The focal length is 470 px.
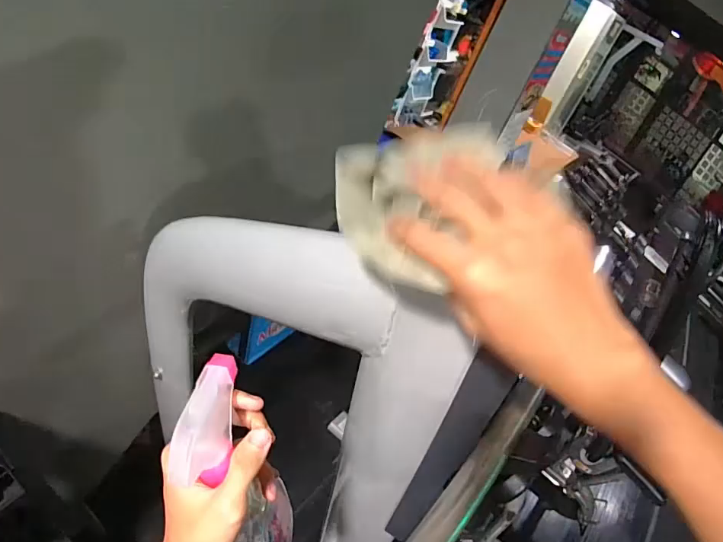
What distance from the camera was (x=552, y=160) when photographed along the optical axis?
222.7 cm

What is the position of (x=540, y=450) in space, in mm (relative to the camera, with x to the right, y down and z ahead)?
(164, 159, 381)

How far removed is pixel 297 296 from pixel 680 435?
355 millimetres

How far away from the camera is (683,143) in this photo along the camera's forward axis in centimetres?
564.8

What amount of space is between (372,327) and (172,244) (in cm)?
35.0

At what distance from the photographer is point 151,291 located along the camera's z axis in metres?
0.685

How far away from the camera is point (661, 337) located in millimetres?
1135

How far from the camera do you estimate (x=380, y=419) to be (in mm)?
452

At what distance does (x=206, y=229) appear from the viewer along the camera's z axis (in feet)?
1.797

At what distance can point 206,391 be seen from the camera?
0.856ft

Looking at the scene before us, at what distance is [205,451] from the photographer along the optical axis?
245mm

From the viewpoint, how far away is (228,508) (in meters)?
0.247

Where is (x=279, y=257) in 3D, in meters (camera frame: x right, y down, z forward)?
(-0.081, -0.015, 0.459)

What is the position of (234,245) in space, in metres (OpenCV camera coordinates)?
(-0.140, -0.031, 0.506)

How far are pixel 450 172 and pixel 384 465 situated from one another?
348mm
